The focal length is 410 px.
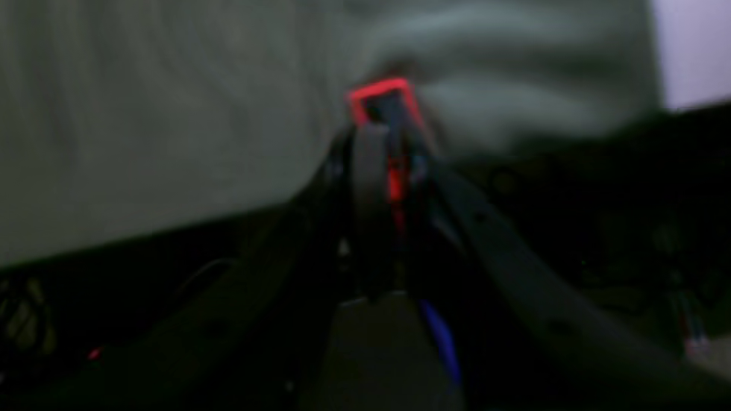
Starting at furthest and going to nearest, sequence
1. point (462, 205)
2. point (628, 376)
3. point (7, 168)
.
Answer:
point (7, 168) → point (462, 205) → point (628, 376)

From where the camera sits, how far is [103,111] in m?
0.20

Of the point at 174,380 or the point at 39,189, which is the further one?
the point at 39,189

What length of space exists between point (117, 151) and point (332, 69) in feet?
0.35

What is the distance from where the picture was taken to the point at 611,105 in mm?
201

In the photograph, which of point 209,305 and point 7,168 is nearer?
point 209,305

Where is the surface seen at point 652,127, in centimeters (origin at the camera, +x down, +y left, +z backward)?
(-4.1, -15.1, -20.4)

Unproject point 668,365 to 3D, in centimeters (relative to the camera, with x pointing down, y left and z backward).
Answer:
(2.1, -4.0, -5.1)

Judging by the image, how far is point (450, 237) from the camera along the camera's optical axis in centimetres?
8.2

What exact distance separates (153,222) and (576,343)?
18.8 cm

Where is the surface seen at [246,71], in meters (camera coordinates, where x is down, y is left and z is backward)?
(-0.064, 0.057, -0.197)

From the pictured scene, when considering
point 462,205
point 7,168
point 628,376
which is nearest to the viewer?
point 628,376

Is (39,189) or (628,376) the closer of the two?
(628,376)

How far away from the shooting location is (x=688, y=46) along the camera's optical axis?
0.674 feet

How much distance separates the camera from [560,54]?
0.20 metres

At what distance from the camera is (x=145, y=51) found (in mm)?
196

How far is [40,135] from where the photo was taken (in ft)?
0.64

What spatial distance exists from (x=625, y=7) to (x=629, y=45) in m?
0.02

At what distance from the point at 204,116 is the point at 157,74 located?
0.03 metres

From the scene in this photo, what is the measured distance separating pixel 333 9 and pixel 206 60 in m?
0.07

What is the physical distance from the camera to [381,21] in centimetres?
19.9

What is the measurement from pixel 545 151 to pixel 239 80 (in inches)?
6.07

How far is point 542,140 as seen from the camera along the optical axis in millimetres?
200
